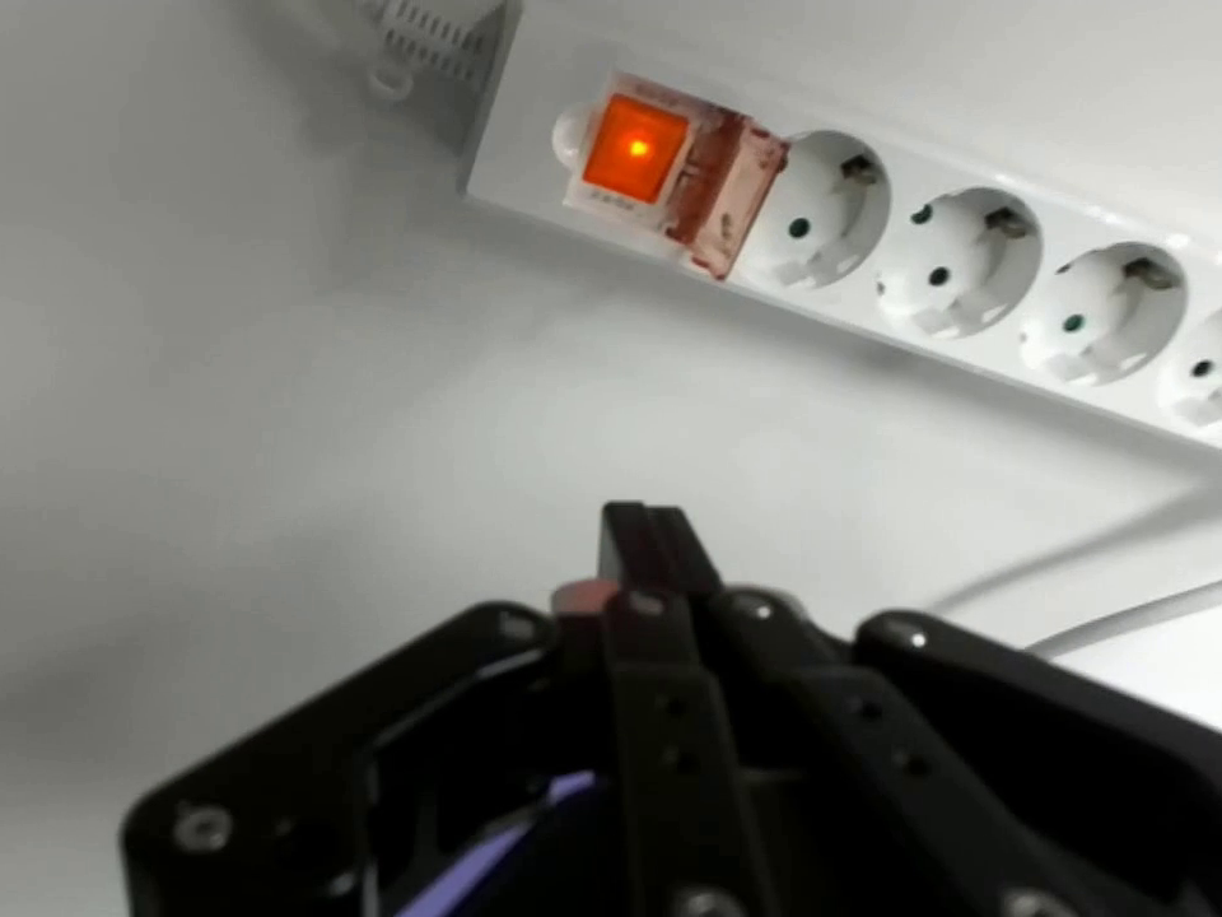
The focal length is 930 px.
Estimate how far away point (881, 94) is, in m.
0.253
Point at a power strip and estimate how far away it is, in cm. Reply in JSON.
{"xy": [929, 252], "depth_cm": 24.9}
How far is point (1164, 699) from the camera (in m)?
0.355
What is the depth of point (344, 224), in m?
0.275
